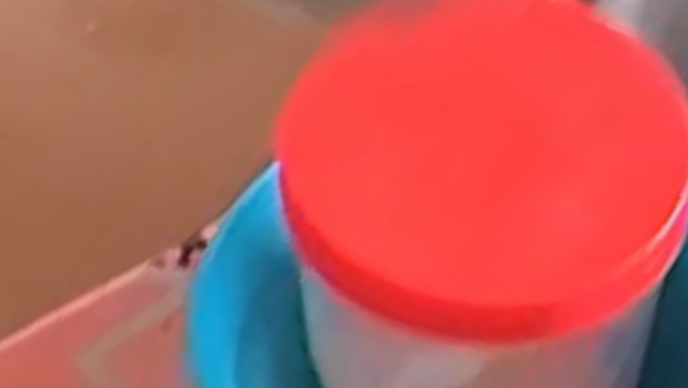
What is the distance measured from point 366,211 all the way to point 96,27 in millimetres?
851

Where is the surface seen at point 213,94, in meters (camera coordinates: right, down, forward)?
(-0.089, -0.068, 1.141)

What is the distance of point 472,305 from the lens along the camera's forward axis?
1.157ft

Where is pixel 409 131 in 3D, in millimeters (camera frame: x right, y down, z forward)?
(15, -14, 377)

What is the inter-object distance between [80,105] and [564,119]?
821 millimetres

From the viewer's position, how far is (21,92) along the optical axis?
117.2cm

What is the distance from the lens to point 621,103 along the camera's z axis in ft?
1.23

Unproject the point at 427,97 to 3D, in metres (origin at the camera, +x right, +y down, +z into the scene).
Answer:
(0.020, -0.023, 0.382)

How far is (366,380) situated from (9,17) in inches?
31.42

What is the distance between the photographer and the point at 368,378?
0.44 m

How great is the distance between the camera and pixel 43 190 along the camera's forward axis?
117.1 centimetres

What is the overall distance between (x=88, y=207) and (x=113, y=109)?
71 mm

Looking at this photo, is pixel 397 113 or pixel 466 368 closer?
pixel 397 113

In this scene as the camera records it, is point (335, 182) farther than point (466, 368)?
No

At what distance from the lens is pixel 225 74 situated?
114.3cm

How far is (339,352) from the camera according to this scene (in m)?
0.44

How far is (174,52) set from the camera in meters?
1.17

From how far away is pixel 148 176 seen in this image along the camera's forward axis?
1150mm

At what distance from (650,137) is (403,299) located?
0.07 metres

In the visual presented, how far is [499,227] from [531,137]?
0.03 meters
